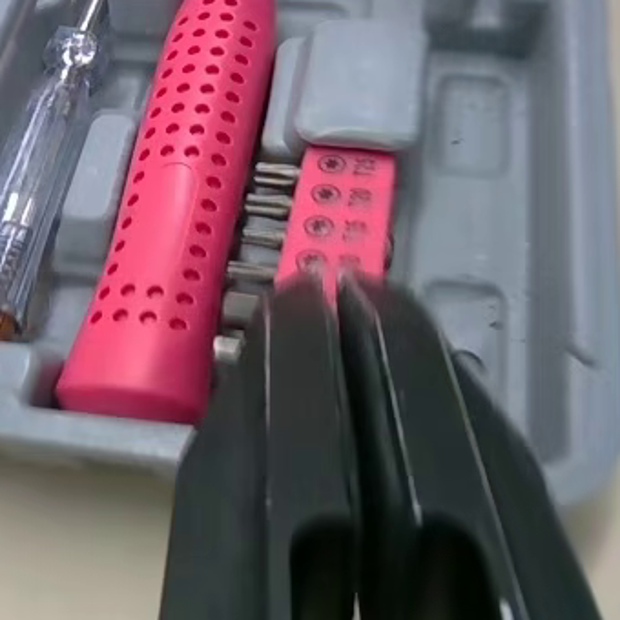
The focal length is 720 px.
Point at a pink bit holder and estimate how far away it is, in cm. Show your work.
Pixel: (338, 217)
Opposite edges: (288, 213), (392, 221)
Apparent size = sqrt((392 - 288)^2 + (221 - 213)^2) = 104 px
Actual size: about 1.7 cm
Depth = focal length * actual size / apparent size = 720 * 1.7 / 104 = 11.8 cm
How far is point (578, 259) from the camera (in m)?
0.107
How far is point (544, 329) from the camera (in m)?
0.111
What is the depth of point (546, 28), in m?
0.136
